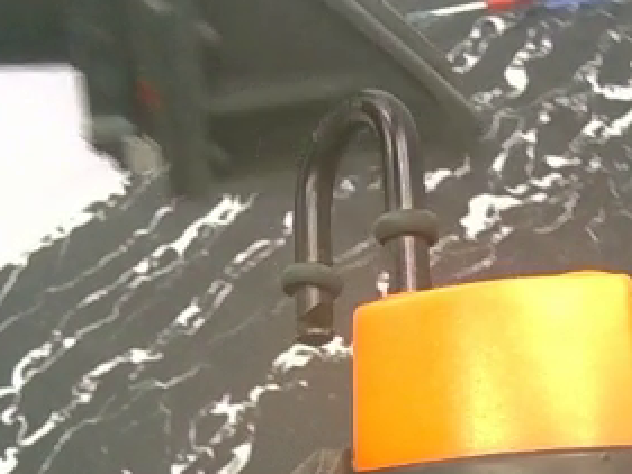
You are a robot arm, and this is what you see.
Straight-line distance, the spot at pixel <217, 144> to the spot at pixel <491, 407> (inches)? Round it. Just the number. 6
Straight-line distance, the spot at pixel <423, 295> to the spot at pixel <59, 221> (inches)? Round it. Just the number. 26
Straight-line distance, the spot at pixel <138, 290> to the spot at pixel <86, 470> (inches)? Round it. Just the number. 5
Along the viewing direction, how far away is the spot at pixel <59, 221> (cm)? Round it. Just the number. 76
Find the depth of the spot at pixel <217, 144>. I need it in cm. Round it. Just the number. 26
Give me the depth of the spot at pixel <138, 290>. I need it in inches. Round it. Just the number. 27
